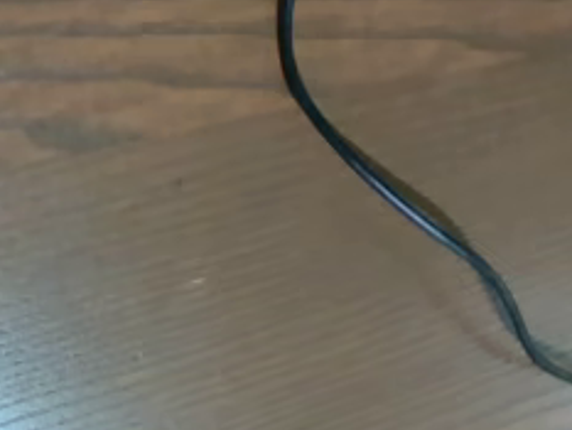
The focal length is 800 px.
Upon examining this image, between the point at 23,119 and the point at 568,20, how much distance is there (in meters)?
0.24

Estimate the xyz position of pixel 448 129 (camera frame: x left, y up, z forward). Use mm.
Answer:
(-62, 33, 333)

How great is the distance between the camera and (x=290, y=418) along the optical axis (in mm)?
310

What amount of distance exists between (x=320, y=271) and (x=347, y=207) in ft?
0.09

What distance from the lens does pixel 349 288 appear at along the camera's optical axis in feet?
1.04

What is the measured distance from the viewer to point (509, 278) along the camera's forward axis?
0.36 meters

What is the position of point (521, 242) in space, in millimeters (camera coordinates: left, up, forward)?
(-99, -12, 365)

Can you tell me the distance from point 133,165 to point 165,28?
4.6cm

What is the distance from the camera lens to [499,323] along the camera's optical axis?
1.196ft

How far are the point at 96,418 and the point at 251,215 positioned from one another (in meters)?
0.09

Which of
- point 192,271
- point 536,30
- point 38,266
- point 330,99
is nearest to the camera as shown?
point 38,266

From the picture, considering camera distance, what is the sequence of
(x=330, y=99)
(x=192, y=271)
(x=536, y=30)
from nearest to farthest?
(x=192, y=271), (x=330, y=99), (x=536, y=30)

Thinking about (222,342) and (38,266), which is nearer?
(38,266)

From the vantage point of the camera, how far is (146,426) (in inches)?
10.84

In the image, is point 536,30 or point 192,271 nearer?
point 192,271

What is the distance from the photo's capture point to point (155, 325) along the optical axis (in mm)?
273

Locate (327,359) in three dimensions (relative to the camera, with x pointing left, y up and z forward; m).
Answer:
(-0.015, -0.057, 0.316)

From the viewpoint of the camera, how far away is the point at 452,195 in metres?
0.34

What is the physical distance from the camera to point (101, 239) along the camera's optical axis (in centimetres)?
25.8

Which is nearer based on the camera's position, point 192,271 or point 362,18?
point 192,271

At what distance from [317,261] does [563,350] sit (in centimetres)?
14.8

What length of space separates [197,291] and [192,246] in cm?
1.6

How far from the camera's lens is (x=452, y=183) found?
33.8cm
